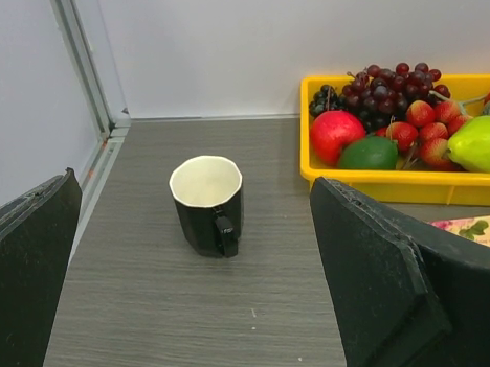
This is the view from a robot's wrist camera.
[request] Work out how long the black cup is. (in millimeters)
[reply] about 121 mm
[request] width of the black cup, in millimeters?
[reply] about 74 mm
[request] How far off is the black cup from whoever took this picture, in millimeters?
[reply] about 506 mm
